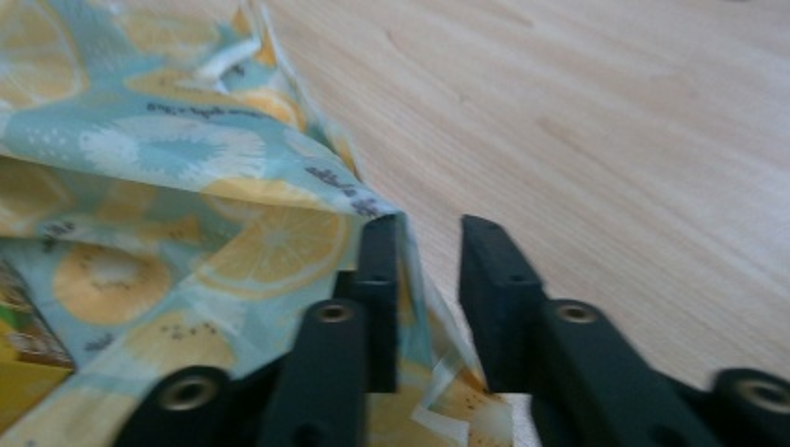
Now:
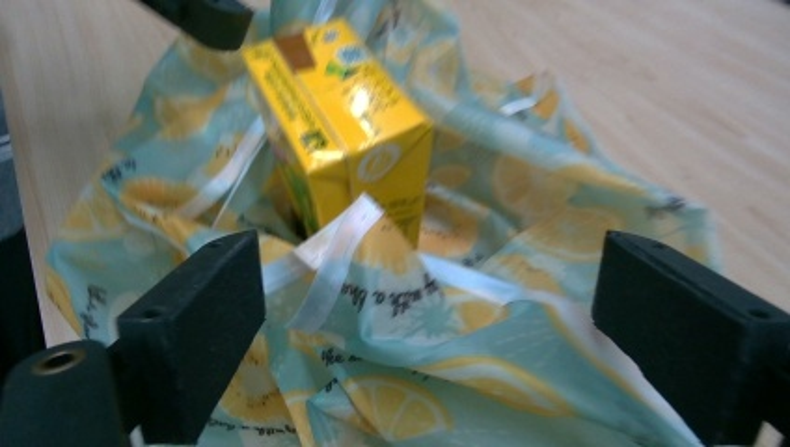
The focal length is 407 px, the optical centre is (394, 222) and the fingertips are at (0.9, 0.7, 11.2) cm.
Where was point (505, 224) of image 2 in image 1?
[187, 254]
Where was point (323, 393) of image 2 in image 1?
out of view
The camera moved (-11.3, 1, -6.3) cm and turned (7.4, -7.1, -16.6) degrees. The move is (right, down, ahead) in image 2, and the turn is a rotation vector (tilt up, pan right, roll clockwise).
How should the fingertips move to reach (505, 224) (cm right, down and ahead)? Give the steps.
In image 1: (187, 254)
Lens distortion: small
With the camera's turn undone = (187, 254) rotated by (-7.4, 7.1, 16.6) degrees = (237, 253)
Parallax in x = 237 - 505 = -268 px
Pixels from centre = 237 - 394 = -157 px
Depth = (focal length * move right - pixels from centre * move ahead) / parallax = (407 * (-11.3) - (-157) * (-6.3)) / (-268) = (-4599.1 - 989.1) / (-268) = -5588.2 / (-268) = 20.9 cm
Right of the camera = (x - centre x) * depth / focal length = (505 - 394) * 20.9 / 407 = 5.7 cm
Down from the camera = (y - centre y) * depth / focal length = (224 - 222) * 20.9 / 407 = 0.1 cm
Offset = (right, down, depth) - fingertips = (5.7, 0.1, 20.9) - (0.9, 0.7, 11.2) = (4.8, -0.6, 9.7) cm
Is that point where the fingertips would close? no
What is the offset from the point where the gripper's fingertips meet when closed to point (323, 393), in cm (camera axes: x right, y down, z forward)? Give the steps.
In image 1: out of view, so can't triangulate
Depth ~ 13.2 cm
Right of the camera = (x - centre x) * depth / focal length = (323 - 394) * 13.2 / 407 = -2.3 cm
Down from the camera = (y - centre y) * depth / focal length = (393 - 222) * 13.2 / 407 = 5.5 cm
Offset = (right, down, depth) - fingertips = (-2.3, 5.5, 13.2) - (0.9, 0.7, 11.2) = (-3.2, 4.8, 2.0) cm
Is that point where the fingertips would close? no
